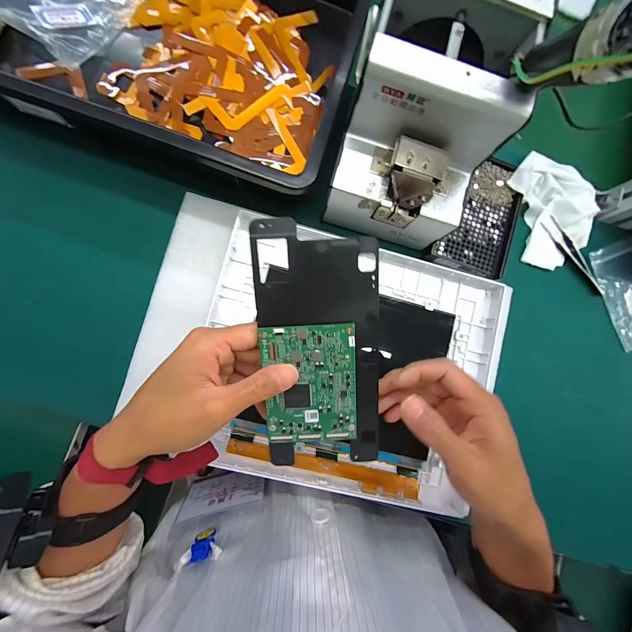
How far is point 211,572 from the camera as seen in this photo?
229mm

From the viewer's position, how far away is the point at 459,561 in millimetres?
358

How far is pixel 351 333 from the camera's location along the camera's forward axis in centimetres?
20.9

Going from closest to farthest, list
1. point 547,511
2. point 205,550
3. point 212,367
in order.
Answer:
point 212,367 < point 205,550 < point 547,511

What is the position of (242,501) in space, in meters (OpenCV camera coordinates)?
(-0.079, 0.200, 0.310)

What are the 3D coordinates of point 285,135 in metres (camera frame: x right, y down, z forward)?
(-0.034, -0.203, 0.323)

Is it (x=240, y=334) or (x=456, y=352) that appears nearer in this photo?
(x=240, y=334)

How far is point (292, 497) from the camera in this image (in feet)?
1.003

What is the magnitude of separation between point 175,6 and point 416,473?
0.578m

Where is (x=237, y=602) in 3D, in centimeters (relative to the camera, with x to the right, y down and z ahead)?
(-5.5, 20.1, 20.2)

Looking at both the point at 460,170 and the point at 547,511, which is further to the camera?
the point at 547,511

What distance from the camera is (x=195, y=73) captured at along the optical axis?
308mm

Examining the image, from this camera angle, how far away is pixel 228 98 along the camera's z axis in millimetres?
313

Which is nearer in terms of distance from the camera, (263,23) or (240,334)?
(240,334)

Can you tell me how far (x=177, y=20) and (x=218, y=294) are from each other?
12.32 inches

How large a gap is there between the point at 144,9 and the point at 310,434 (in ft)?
1.577

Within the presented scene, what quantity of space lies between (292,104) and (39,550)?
1.467 feet

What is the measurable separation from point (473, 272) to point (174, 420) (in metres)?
0.332

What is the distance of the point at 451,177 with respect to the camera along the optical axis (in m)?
0.264

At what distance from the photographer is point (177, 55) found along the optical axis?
12.31 inches

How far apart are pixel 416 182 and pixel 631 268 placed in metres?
0.339

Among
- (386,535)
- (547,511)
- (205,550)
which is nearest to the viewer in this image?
(205,550)

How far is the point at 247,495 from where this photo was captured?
1.038 ft
